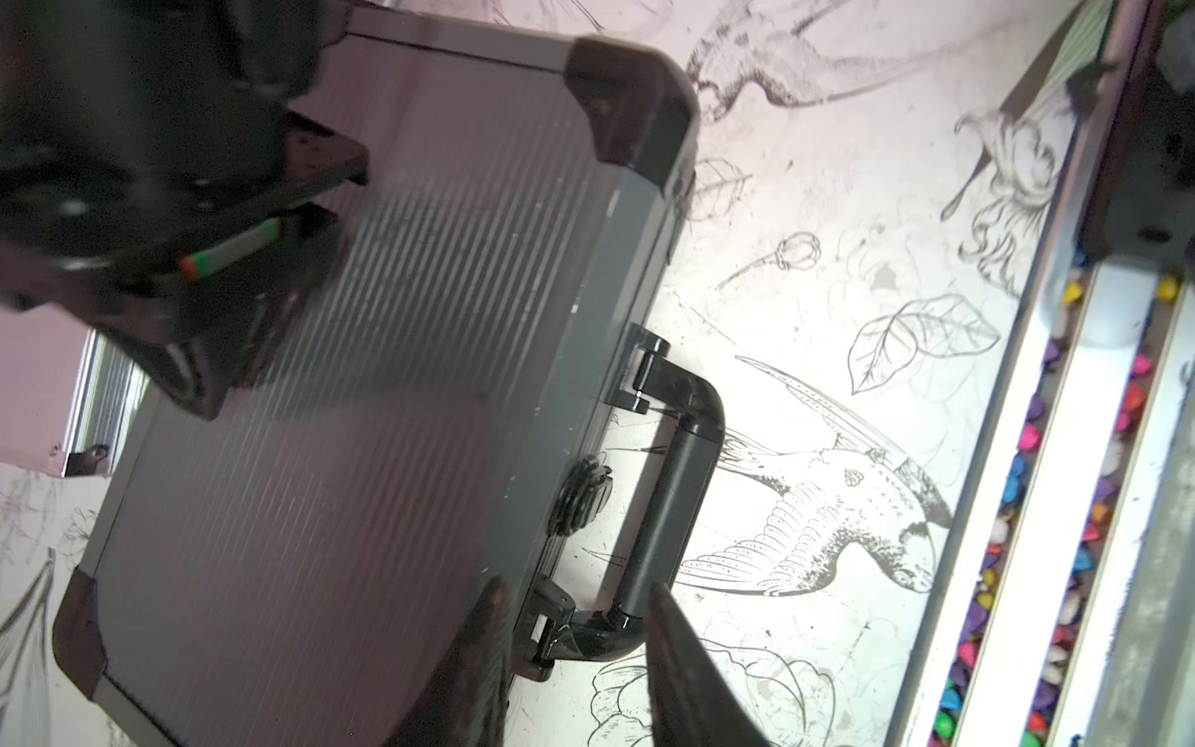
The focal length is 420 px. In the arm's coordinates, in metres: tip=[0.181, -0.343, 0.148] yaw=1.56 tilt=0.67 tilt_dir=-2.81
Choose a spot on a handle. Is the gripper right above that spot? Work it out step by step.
Handle: pixel (673, 492)
Going straight down, the gripper lands at: (644, 505)
Gap right in the image: about 0.017 m
Gap up in the image: about 0.009 m
Image right, in the arm's axes = (cos(yaw), sin(yaw)) = (cos(1.56), sin(1.56)) = (0.011, 1.000)
Image up, in the arm's axes = (-sin(yaw), cos(yaw)) = (-1.000, 0.011)
Move = gap right * image right + gap up * image up = 0.017 * (0.011, 1.000) + 0.009 * (-1.000, 0.011) = (-0.009, 0.017) m
Goal = tip + move = (0.181, -0.343) + (-0.009, 0.017) = (0.172, -0.326) m
Length of the move = sqrt((-0.009)^2 + 0.017^2) = 0.019 m
Lined up (within 0.02 m)? 0.019 < 0.02, so yes
